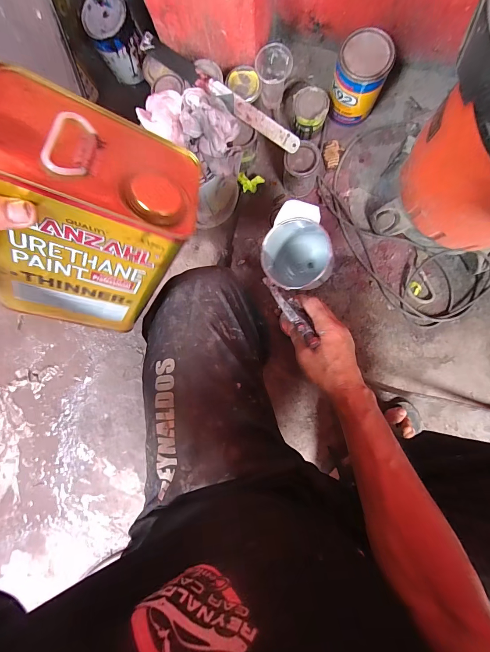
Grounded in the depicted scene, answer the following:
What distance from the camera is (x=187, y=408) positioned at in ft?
1.276

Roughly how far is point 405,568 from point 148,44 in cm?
83.6

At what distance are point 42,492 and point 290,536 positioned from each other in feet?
2.269

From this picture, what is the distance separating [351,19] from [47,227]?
0.716 meters

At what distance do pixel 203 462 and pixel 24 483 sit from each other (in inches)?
26.21

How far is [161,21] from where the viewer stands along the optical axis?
1.849 ft

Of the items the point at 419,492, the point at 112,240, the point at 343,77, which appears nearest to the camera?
the point at 112,240

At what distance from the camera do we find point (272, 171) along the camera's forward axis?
0.710 m

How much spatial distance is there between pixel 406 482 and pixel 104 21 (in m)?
0.896

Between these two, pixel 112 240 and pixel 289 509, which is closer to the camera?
pixel 112 240

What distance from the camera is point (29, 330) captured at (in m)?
0.766

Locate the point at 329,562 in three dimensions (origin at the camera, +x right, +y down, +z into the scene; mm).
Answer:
(97, 272, 356)

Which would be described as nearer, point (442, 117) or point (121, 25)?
point (442, 117)

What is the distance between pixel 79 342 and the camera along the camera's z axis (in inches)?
30.06

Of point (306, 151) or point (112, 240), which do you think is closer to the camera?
point (112, 240)

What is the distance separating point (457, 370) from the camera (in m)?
0.705

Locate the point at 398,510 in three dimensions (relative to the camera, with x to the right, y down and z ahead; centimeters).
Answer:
(15.7, 18.9, 31.8)

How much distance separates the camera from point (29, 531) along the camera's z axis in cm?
76.0

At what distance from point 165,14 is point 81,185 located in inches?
21.58

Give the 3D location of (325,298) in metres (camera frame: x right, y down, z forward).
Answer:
(0.188, -0.064, 0.720)

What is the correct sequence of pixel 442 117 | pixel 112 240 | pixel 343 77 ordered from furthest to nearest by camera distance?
pixel 343 77, pixel 442 117, pixel 112 240

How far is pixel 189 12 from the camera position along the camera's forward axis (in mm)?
543

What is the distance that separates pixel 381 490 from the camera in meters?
0.331
